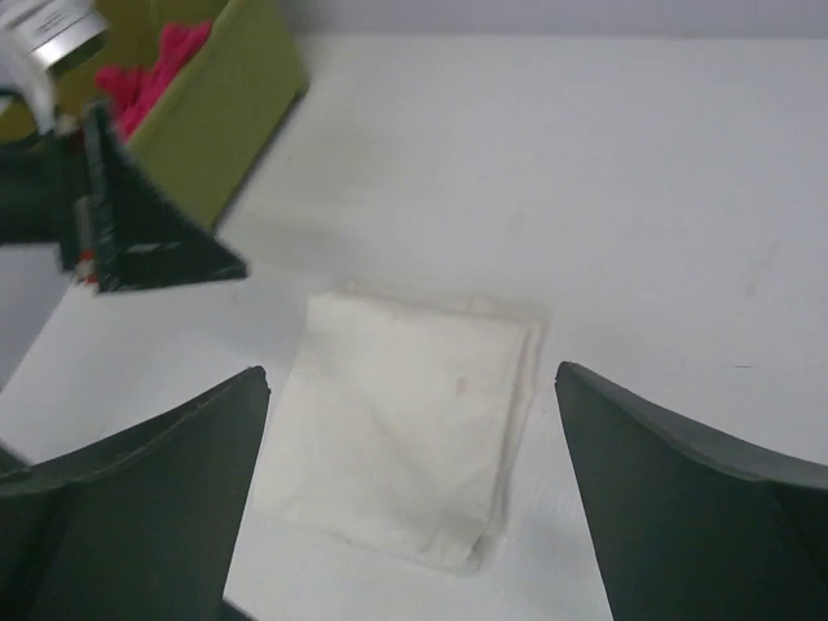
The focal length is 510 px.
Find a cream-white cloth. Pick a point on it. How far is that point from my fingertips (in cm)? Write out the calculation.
Where the fingertips would meet: at (410, 377), depth ≈ 14.9 cm
Cream-white cloth: at (395, 427), depth ≈ 45.3 cm
Ahead = object depth - fingertip depth = 45.3 - 14.9 = 30.4 cm
Right of the fingertips ≈ -1.7 cm
Down from the fingertips ≈ 8.1 cm
Distance = √(ahead² + right² + down²) = √(30.4² + (-1.7)² + 8.1²) = 31.5 cm
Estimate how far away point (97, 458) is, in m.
0.082
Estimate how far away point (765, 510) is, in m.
0.061
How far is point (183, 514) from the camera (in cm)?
9.5
